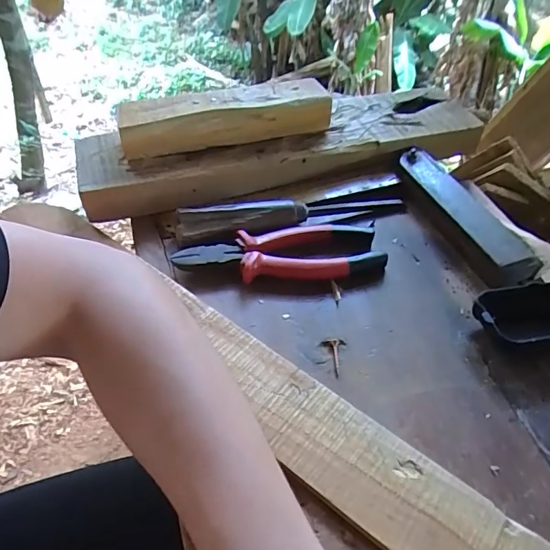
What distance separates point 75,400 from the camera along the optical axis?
1159mm

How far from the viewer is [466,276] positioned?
1.364 feet

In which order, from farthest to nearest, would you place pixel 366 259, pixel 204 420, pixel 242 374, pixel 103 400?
pixel 366 259 > pixel 242 374 > pixel 103 400 > pixel 204 420

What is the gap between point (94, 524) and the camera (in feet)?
1.390

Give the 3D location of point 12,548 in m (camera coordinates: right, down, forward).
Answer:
(-0.237, 0.246, 0.414)

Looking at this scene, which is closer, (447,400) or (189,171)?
(447,400)

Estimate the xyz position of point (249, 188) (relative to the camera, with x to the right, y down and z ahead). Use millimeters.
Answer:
(-27, -90, 475)

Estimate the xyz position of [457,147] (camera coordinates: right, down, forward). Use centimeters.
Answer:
(21.8, -15.3, 55.0)

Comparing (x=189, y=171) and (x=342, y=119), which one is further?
(x=342, y=119)

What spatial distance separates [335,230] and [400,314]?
0.107 meters

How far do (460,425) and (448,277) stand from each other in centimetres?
14.6

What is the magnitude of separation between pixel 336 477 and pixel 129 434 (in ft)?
0.421

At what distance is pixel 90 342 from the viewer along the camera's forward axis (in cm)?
27.5

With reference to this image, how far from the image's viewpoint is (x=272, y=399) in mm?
317

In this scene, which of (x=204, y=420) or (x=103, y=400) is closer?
(x=204, y=420)

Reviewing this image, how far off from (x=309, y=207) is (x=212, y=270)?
0.403 feet

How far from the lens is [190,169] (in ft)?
1.501

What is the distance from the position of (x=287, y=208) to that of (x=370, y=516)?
0.269m

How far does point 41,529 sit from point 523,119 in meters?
0.898

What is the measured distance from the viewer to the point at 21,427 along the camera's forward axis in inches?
43.10

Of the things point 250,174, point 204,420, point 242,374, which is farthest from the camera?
point 250,174

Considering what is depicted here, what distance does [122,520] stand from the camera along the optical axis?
42.3 cm

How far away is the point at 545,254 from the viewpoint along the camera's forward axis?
0.407 metres
